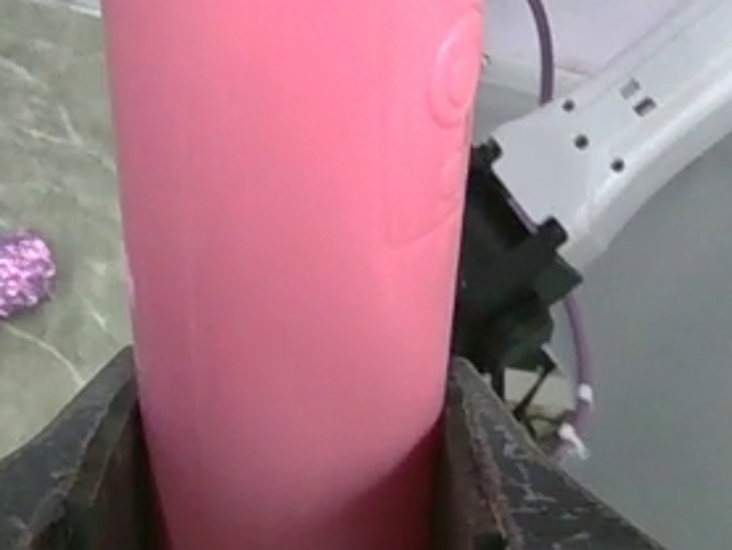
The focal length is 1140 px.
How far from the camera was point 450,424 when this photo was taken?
11.8cm

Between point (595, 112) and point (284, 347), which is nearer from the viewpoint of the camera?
point (284, 347)

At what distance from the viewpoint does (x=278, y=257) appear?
0.328ft

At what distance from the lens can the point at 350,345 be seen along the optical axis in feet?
0.347

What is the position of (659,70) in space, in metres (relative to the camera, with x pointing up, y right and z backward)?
(0.085, 0.122, -0.473)

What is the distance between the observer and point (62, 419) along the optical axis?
4.56 inches

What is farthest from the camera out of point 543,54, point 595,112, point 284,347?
point 543,54

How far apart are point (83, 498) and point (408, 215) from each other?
3.7 cm

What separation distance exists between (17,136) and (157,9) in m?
0.547

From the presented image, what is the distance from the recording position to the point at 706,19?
1.537 ft

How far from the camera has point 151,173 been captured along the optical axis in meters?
0.100

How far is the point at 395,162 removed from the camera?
9.8 centimetres

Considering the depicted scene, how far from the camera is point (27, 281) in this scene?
1.712ft

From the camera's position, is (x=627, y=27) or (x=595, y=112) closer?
(x=595, y=112)

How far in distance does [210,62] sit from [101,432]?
0.040m

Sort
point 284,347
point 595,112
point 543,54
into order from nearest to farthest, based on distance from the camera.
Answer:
point 284,347 < point 595,112 < point 543,54

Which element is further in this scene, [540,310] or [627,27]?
[627,27]

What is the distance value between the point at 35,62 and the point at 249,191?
58.8 centimetres

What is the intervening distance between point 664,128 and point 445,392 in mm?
370

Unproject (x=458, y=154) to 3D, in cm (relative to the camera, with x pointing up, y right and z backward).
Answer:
(1.1, 0.8, -10.5)

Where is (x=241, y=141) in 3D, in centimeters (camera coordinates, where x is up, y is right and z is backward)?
(1.1, -1.0, -9.4)

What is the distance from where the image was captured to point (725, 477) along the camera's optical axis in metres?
0.654
